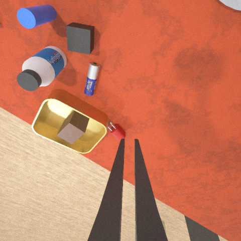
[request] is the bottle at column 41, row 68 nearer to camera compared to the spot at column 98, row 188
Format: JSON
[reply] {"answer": true}
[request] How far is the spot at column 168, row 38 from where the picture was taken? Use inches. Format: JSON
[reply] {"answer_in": 11.8}
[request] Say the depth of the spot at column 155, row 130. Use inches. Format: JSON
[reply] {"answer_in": 17.5}
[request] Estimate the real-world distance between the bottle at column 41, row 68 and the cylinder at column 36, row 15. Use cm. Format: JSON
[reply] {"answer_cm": 7.0}
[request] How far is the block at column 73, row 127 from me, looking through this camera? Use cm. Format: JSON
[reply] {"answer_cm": 36.9}
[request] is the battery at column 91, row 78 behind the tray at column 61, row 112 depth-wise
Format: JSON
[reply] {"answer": false}
